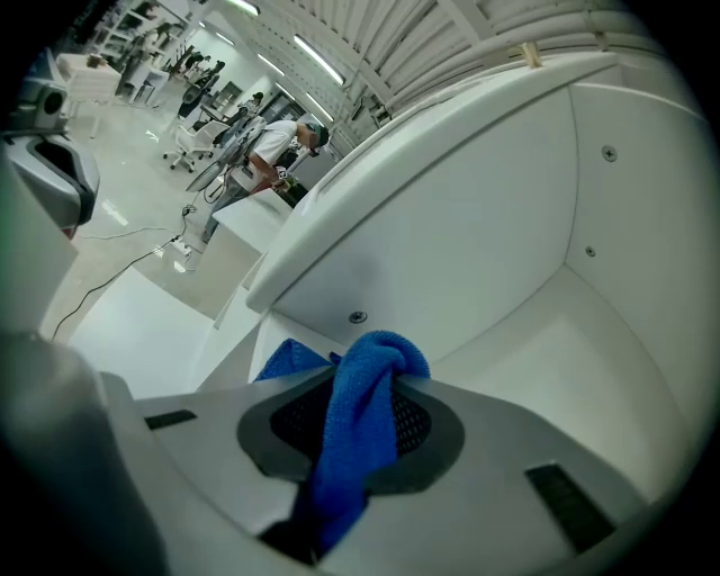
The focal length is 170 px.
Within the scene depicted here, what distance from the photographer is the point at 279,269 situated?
0.10m

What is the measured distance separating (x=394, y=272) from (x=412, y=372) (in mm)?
65

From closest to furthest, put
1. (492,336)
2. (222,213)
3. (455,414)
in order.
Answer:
(455,414), (492,336), (222,213)

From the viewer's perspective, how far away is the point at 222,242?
2.854ft

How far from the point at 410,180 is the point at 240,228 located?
3.784 ft

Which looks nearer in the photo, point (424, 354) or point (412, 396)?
point (412, 396)

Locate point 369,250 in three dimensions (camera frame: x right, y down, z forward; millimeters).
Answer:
(6, -19, 97)

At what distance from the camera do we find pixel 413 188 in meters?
0.08

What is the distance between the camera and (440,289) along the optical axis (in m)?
0.13

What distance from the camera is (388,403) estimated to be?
7.3 cm

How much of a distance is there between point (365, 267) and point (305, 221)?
1.95 inches

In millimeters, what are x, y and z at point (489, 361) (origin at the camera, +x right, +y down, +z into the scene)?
(181, 108, 188)

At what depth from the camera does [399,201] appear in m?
0.08

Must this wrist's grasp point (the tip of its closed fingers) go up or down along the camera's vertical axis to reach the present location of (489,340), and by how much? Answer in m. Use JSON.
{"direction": "down", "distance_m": 0.029}

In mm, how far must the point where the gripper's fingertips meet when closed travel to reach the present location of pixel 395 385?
39

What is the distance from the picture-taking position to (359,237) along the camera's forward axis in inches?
3.58

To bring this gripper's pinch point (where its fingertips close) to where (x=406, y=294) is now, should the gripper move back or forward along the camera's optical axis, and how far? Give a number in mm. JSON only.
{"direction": "forward", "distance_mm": 19}

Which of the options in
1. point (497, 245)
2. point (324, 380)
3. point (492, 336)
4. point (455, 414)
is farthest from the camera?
point (492, 336)

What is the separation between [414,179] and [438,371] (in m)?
0.26

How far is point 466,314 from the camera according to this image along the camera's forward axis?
166mm

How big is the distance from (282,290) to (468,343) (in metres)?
0.26

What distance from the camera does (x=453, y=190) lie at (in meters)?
0.08

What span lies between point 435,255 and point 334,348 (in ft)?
0.37

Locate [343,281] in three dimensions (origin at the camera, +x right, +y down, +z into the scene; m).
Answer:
(-0.010, -0.001, 0.108)

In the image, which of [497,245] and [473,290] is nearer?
[497,245]

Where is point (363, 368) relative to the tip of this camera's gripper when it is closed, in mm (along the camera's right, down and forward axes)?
(10, -13, -31)

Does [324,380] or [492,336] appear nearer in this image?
[324,380]
